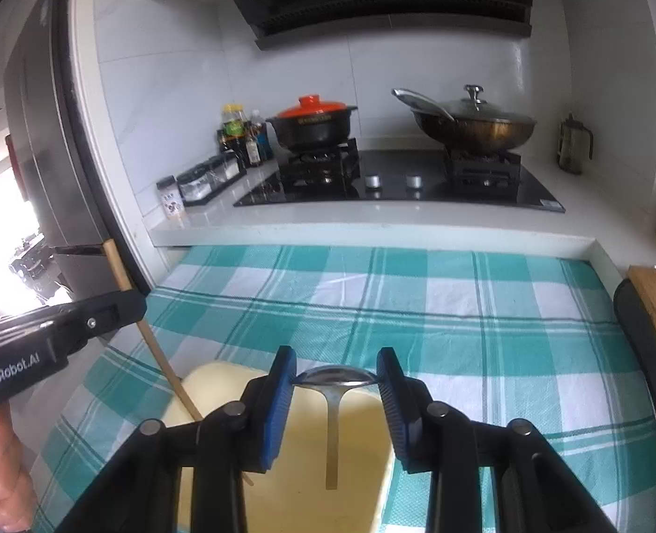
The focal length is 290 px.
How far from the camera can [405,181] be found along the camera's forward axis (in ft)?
2.027

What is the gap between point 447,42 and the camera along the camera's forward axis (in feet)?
2.163

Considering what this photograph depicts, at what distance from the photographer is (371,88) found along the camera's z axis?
2.739 feet

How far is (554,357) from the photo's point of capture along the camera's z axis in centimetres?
26.6

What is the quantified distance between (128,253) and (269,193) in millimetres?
431

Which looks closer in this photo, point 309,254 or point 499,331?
point 499,331

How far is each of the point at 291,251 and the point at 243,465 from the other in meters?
0.492

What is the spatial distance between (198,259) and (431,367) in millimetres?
519

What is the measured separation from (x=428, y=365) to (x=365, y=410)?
0.534 ft

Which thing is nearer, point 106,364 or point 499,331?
point 499,331

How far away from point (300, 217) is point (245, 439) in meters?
0.506

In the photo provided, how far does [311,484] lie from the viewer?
21.5cm

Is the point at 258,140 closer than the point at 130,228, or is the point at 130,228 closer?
the point at 130,228

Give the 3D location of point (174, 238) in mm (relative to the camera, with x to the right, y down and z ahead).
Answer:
(-396, -74, 665)

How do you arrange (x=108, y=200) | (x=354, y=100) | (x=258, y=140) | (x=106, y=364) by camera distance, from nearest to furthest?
(x=106, y=364) → (x=108, y=200) → (x=354, y=100) → (x=258, y=140)

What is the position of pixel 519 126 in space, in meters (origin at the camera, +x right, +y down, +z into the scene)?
(0.409, -0.308, 0.465)

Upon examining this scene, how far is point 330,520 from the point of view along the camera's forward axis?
0.602 feet

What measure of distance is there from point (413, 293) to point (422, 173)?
38.2 centimetres

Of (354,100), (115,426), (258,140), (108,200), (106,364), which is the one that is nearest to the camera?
(115,426)

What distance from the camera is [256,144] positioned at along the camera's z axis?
3.108 ft

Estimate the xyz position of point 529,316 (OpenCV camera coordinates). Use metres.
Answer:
(0.282, 0.068, 0.327)

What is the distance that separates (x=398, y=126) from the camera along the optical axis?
2.899 feet

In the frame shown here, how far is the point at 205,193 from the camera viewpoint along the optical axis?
2.477 feet
